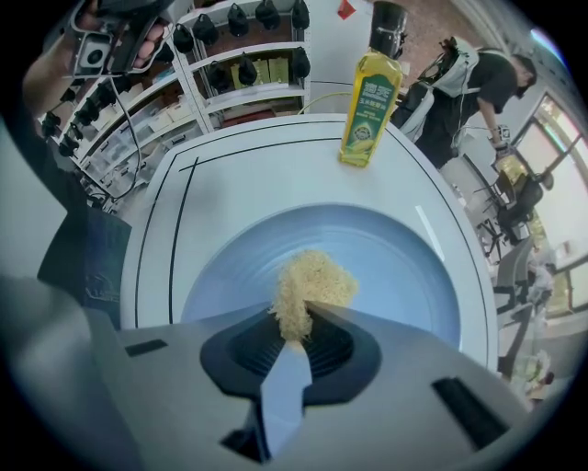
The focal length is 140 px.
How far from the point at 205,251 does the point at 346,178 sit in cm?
20.7

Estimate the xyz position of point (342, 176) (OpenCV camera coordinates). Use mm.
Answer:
(71, -81, 185)

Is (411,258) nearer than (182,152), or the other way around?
(411,258)

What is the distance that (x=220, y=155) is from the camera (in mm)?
222

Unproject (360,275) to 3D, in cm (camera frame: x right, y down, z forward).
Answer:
(6.4, 4.1, 12.1)

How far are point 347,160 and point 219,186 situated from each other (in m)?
0.195

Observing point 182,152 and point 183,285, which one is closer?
point 183,285

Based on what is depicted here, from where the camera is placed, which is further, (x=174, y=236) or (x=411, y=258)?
(x=174, y=236)

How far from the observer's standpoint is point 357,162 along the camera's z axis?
7.18 inches

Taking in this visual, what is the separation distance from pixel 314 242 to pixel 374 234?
5.9 centimetres

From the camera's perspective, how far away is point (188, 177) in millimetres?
205

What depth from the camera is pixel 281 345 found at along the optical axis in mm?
92

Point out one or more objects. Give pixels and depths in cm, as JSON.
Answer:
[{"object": "yellow sponge", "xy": [307, 285], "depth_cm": 10.9}]

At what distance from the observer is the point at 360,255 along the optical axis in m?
0.126

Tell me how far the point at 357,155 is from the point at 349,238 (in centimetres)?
12.9

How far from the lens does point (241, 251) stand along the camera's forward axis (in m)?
0.116

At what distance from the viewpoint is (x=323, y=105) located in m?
1.068

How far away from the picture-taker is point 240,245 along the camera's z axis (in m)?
0.114
